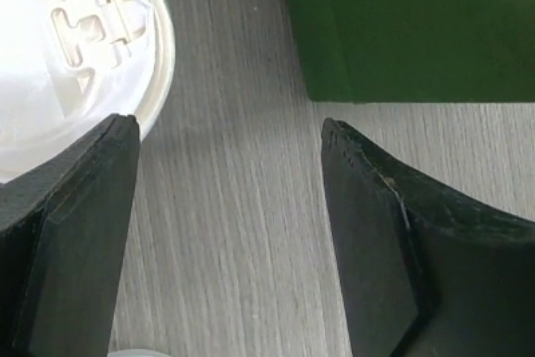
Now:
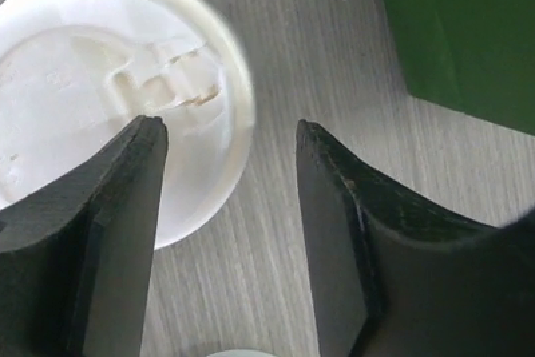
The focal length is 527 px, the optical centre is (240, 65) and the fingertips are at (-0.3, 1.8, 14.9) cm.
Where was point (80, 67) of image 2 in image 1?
out of view
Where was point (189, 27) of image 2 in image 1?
out of view
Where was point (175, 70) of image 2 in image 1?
[110, 9]
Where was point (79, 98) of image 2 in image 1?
[17, 28]
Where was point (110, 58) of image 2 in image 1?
out of view
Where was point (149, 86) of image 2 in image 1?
[84, 23]
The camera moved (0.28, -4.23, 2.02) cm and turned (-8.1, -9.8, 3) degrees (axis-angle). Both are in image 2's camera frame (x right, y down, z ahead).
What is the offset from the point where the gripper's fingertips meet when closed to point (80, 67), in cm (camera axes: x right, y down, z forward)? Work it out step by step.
Same point in image 1: out of view, so can't triangulate
Depth by eye ≈ 15.0 cm
Right of the camera = (x - centre x) * depth / focal length = (80 - 240) * 15.0 / 527 = -4.6 cm
Down from the camera = (y - centre y) * depth / focal length = (67 - 65) * 15.0 / 527 = 0.1 cm
From the fingertips = (right, down, depth) - fingertips = (-4.6, 0.1, 15.0) - (-0.3, 1.8, 14.9) = (-4.3, -1.7, 0.1) cm
Would the fingertips close on that exact spot? maybe
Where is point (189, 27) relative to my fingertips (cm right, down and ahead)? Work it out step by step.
Same point in image 1: out of view, so can't triangulate
Depth by eye ≈ 15.2 cm
Right of the camera = (x - centre x) * depth / focal length = (189 - 240) * 15.2 / 527 = -1.5 cm
Down from the camera = (y - centre y) * depth / focal length = (27 - 65) * 15.2 / 527 = -1.1 cm
From the fingertips = (right, down, depth) - fingertips = (-1.5, -1.1, 15.2) - (-0.3, 1.8, 14.9) = (-1.2, -2.9, 0.3) cm
Would the fingertips close on that exact spot? no
